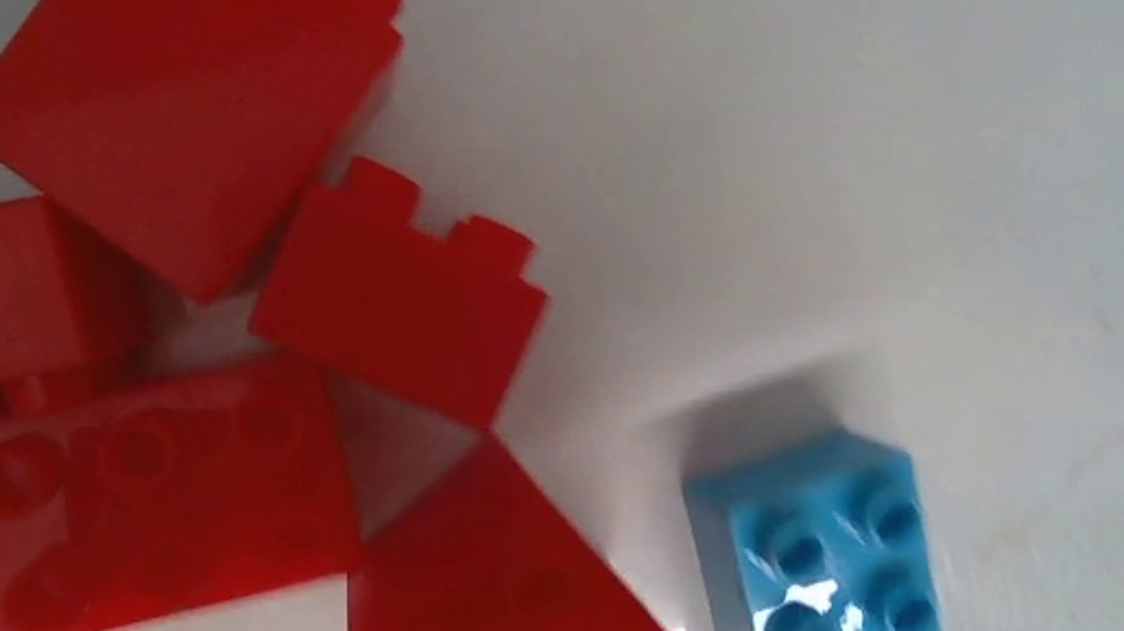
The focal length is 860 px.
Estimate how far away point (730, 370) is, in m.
0.144
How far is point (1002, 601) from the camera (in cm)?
16.3
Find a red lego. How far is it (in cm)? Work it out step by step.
Location: (400, 306)
Edge pixels: (286, 236), (526, 340)
Size in the image = √((526 - 286)² + (340 - 236)²) = 262 px
Real size ≈ 3.1 cm
Distance from the camera = focal length · real size / size in the image = 860 · 3.1 / 262 = 10.2 cm
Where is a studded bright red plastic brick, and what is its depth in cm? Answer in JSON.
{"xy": [190, 66], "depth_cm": 9.2}
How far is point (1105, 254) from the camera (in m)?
0.153
